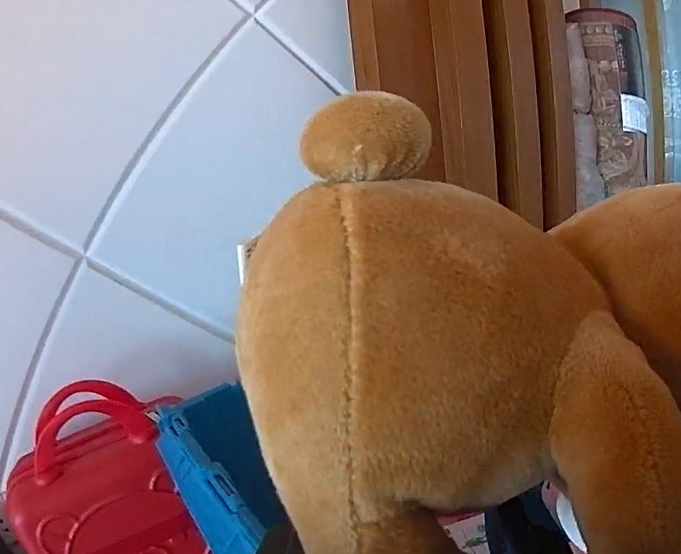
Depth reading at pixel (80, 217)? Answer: 54.1cm
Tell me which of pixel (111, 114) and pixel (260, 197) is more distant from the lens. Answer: pixel (260, 197)
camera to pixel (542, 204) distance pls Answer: 85.7cm
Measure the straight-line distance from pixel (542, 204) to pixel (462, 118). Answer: 28.6cm
